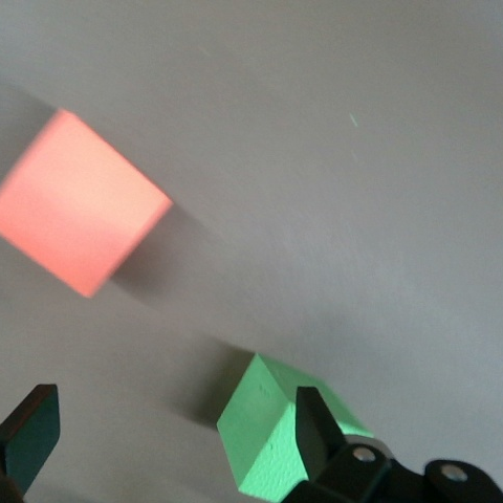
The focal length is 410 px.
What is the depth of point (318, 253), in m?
0.267
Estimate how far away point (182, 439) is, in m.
0.281
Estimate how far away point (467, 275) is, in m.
0.288
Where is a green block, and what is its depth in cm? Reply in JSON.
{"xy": [256, 423], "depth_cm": 23.5}
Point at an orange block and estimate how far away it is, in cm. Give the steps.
Position in the image: (71, 204)
Opposite edges: (19, 160), (129, 252)
Size in the image = √((129 − 19)² + (252 − 160)²) = 143 px
Real size ≈ 6.2 cm
Depth = focal length × real size ÷ size in the image = 410 × 6.2 ÷ 143 = 17.8 cm
